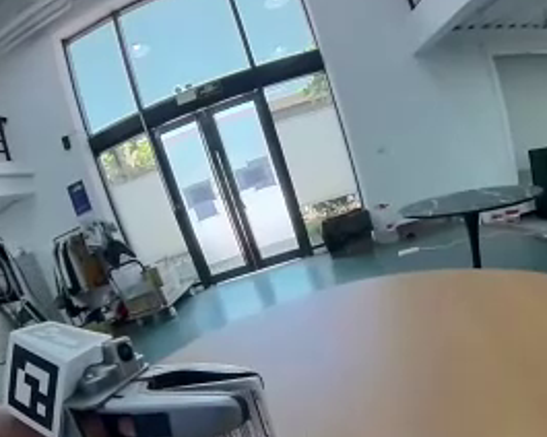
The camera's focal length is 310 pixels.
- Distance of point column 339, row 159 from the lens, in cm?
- 385.8 centimetres.
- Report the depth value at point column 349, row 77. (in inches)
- 139.9 inches.
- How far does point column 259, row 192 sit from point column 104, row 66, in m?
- 2.646 metres.
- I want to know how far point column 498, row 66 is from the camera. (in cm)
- 337.0 centimetres.
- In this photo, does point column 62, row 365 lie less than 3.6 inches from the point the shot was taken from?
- No.
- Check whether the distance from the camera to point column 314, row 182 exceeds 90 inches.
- Yes.
